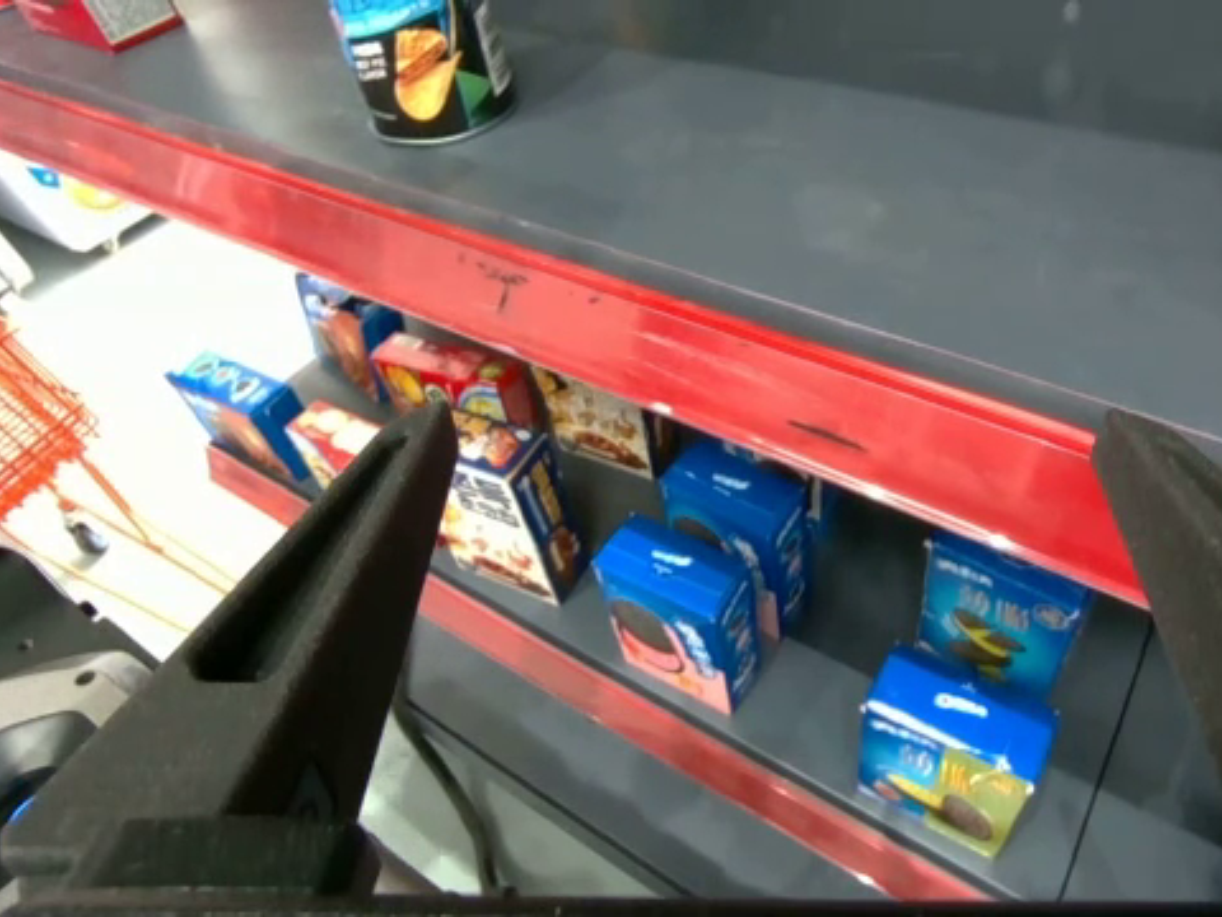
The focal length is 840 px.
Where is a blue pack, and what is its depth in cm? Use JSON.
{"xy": [955, 734], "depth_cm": 44.6}
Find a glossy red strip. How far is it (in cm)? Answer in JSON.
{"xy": [619, 709], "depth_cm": 62.8}
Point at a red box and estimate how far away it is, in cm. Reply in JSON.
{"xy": [479, 378], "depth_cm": 70.0}
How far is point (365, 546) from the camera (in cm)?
9.1
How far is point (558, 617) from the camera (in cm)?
65.9
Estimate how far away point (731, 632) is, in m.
0.540
